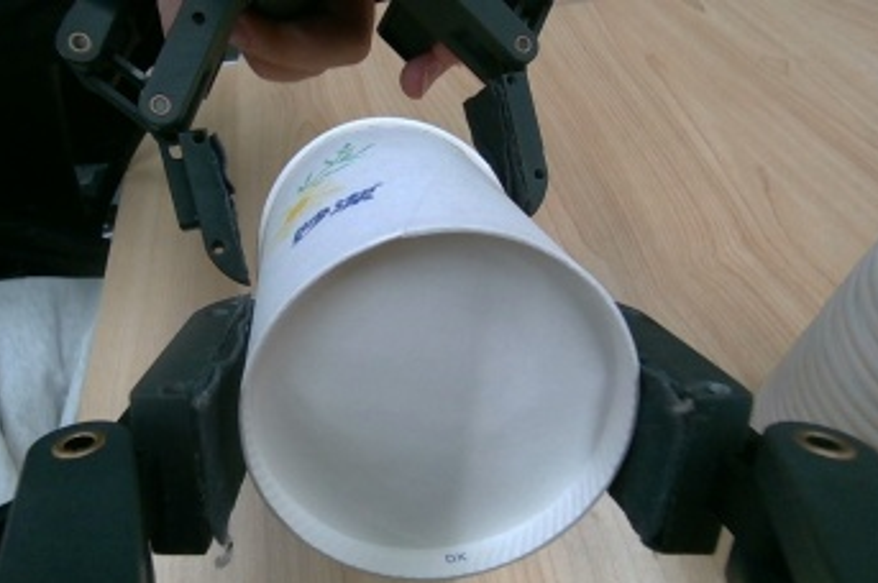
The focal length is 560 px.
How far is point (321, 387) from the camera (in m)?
0.076
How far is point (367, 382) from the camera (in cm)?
7.6
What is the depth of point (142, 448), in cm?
7.0
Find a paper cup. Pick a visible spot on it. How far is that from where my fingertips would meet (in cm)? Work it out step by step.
Where the fingertips would meet: at (410, 349), depth ≈ 11.2 cm
Paper cup: at (439, 392), depth ≈ 7.6 cm
Forward = object depth − fingertip depth = 7.6 − 11.2 = -3.6 cm
Right of the fingertips ≈ 0.1 cm
Down from the fingertips ≈ 0.3 cm
Total distance = √(forward² + right² + down²) = √((-3.6)² + 0.1² + 0.3²) = 3.6 cm
